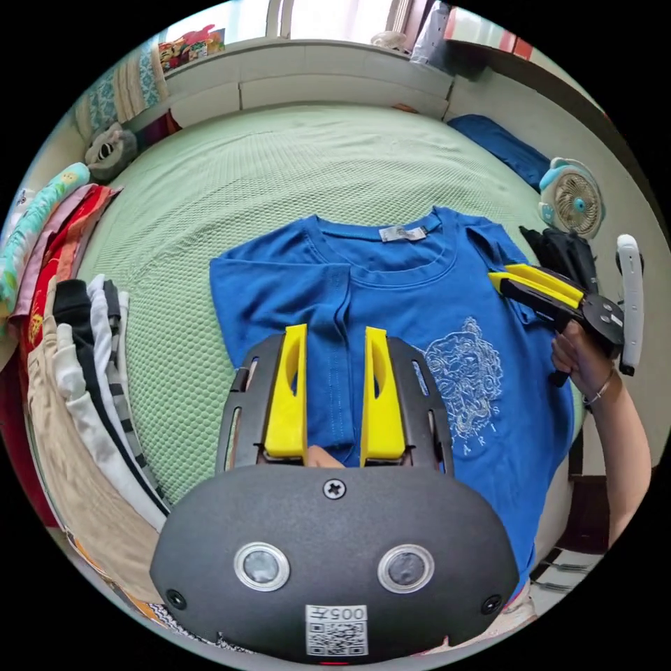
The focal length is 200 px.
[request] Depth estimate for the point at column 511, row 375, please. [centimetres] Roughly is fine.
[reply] That's 19 centimetres.
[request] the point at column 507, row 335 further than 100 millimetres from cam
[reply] Yes.
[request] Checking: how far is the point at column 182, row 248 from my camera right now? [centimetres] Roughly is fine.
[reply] The point at column 182, row 248 sits about 19 centimetres away.
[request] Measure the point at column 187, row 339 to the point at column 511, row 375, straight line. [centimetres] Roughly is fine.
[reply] Roughly 37 centimetres in a straight line.
